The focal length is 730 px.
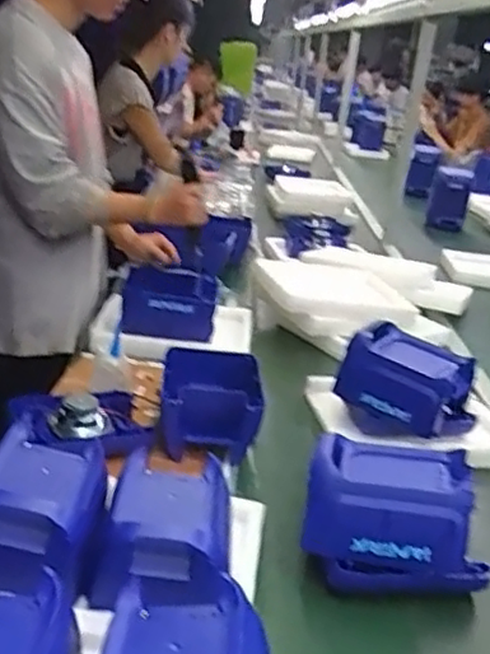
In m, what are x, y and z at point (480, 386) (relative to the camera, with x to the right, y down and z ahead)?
(0.538, 0.138, 1.693)

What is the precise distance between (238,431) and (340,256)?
52.99 inches

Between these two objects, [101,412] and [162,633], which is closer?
[162,633]

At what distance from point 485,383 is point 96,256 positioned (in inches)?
37.83

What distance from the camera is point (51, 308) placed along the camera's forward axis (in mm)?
1601

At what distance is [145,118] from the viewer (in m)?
2.65

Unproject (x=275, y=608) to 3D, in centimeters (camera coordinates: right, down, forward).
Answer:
(4.2, 37.9, 95.0)

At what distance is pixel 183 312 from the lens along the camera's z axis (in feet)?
5.43

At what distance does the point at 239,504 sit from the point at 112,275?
1252 millimetres

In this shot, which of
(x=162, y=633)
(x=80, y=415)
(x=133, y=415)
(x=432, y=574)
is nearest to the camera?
(x=162, y=633)

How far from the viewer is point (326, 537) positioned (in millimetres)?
957

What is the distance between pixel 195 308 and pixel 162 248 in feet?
0.69

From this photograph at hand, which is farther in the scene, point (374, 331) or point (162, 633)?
point (374, 331)

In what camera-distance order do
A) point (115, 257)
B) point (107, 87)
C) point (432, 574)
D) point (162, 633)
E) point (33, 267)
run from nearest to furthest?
point (162, 633)
point (432, 574)
point (33, 267)
point (115, 257)
point (107, 87)

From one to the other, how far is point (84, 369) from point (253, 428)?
0.51m

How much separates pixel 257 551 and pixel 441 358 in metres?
0.57

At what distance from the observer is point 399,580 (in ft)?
3.11

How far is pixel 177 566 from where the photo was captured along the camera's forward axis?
821mm

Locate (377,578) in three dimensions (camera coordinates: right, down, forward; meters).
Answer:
(0.175, 0.331, 0.940)

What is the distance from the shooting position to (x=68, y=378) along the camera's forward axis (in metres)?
1.48

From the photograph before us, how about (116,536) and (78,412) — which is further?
(78,412)

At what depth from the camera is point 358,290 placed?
201.6 centimetres

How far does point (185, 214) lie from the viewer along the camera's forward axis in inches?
65.92
